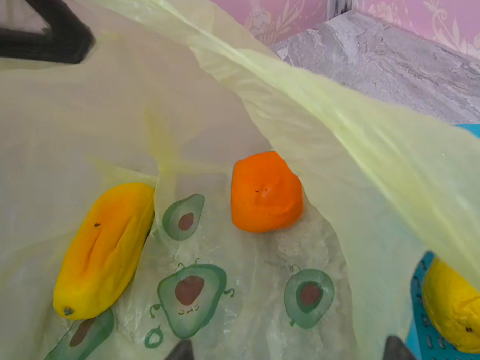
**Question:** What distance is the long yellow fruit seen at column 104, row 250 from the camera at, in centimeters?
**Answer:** 29.6

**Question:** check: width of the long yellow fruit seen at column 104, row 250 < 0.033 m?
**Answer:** No

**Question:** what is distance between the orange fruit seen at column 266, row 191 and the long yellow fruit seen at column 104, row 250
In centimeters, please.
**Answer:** 14.6

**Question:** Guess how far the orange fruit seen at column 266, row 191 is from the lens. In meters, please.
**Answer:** 0.308

